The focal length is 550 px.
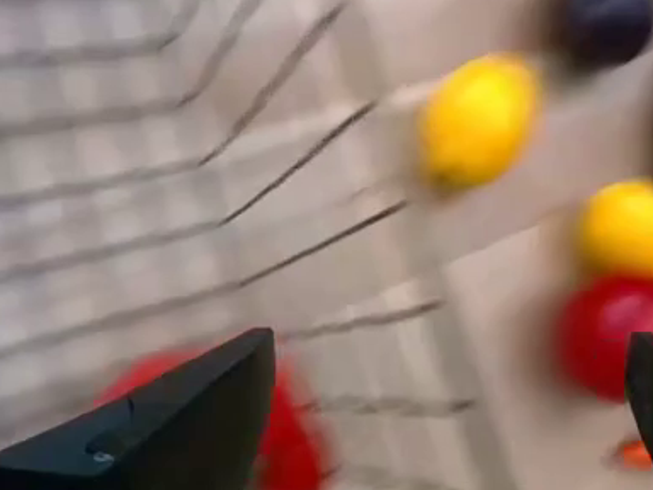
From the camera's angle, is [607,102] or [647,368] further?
[607,102]

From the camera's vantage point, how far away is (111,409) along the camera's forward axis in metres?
0.075

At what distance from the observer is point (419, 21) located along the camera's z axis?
12.06 inches

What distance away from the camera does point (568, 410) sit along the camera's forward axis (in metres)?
0.295

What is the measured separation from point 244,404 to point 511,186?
25.3cm

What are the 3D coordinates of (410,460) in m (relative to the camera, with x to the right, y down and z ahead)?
(0.042, 0.106, 0.263)

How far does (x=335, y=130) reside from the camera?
0.280 meters

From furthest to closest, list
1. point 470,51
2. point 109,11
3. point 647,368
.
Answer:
point 470,51 > point 109,11 > point 647,368

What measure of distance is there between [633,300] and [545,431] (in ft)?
0.292

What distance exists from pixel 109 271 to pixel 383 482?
157mm

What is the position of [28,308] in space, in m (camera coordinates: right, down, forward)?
(-0.117, 0.025, 0.229)

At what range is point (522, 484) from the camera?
27.9cm

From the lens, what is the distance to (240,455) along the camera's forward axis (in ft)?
0.300

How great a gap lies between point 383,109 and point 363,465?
0.179 metres

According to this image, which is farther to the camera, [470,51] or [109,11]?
[470,51]

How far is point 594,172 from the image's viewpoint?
1.075 ft

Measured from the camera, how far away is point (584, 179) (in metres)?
0.324

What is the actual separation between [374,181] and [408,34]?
0.289 ft

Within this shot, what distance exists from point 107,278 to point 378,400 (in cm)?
13.3

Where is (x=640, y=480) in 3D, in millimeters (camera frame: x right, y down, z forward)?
(185, 139, 301)

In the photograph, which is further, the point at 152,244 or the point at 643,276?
the point at 643,276

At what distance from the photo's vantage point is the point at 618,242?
0.896 feet

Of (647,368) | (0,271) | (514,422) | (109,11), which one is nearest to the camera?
(647,368)
